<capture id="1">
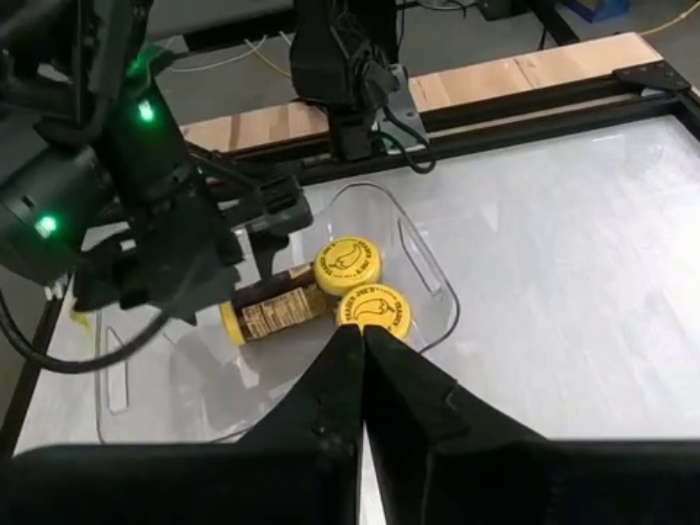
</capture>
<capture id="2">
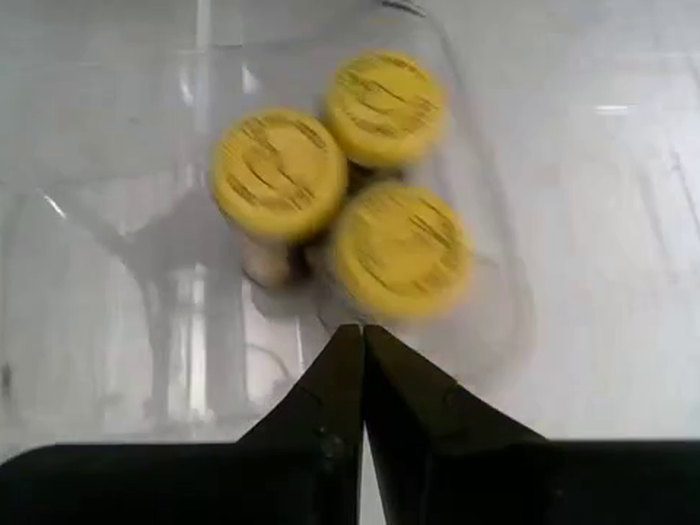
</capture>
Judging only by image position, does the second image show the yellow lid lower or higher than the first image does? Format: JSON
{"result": "higher"}
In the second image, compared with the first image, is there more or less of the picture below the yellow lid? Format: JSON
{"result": "more"}
